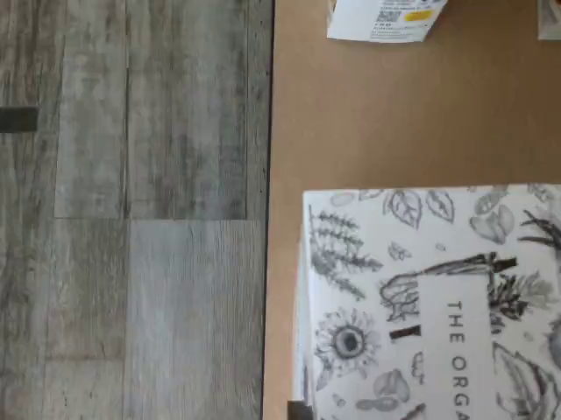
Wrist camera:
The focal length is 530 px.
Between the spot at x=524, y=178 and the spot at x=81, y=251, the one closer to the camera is the spot at x=524, y=178.
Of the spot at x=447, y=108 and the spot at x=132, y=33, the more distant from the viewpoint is the spot at x=132, y=33.
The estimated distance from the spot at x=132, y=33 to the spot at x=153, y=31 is 1.5 centimeters.
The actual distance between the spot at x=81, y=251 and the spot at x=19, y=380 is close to 9.5 centimeters.
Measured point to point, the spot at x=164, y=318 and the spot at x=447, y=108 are 23.2 centimeters apart.
